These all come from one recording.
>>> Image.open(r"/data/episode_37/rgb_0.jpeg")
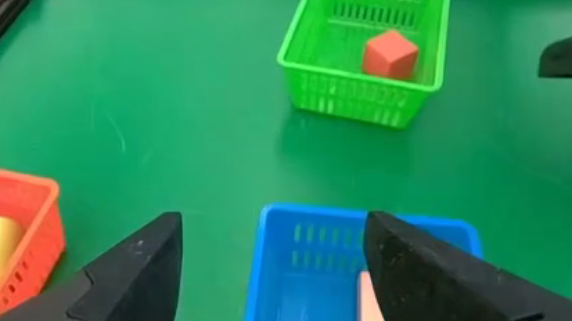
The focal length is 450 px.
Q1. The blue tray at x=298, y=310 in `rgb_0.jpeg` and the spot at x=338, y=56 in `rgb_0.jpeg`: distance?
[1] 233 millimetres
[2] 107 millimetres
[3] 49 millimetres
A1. [1] 233 millimetres

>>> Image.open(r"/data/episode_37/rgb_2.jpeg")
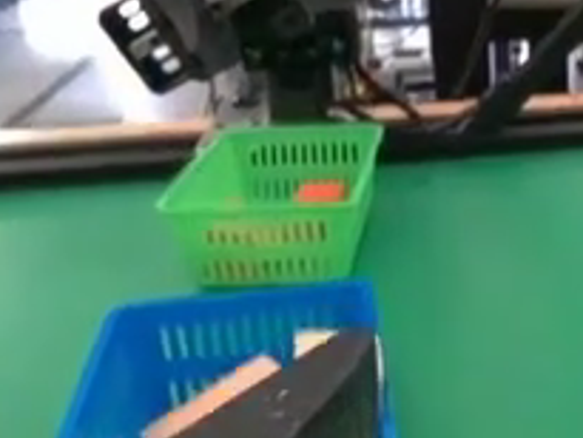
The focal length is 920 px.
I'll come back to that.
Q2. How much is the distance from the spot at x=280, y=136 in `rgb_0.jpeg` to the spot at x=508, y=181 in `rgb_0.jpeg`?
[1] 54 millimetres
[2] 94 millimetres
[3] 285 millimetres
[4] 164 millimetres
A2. [4] 164 millimetres

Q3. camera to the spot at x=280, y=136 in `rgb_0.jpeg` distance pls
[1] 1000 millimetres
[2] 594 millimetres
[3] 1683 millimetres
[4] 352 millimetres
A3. [4] 352 millimetres

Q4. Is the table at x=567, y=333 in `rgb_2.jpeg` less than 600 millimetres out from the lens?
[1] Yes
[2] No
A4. [1] Yes

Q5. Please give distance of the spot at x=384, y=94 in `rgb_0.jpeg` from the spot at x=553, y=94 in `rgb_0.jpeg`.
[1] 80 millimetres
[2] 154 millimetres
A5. [2] 154 millimetres

